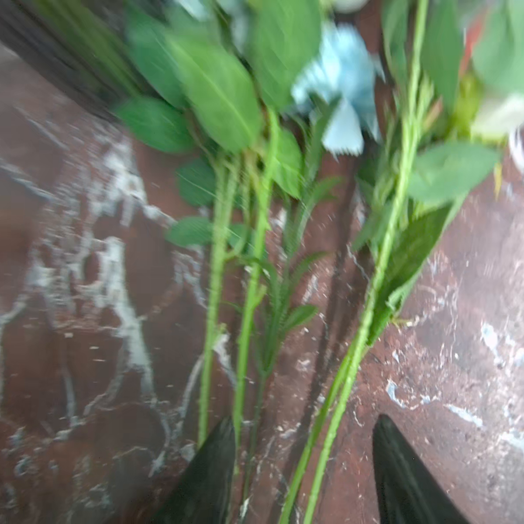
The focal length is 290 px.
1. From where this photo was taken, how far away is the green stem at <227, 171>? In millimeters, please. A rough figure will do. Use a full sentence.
The green stem at <227, 171> has a depth from the camera of 195mm.
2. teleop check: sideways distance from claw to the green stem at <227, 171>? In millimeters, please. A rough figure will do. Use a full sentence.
The off-center distance of the green stem at <227, 171> from the gripper centerline is 51mm left.
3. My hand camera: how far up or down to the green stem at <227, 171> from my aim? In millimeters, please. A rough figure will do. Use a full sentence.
Aligning the fingers with the green stem at <227, 171>, as seen in the wrist camera, takes a vertical move of 50mm up.
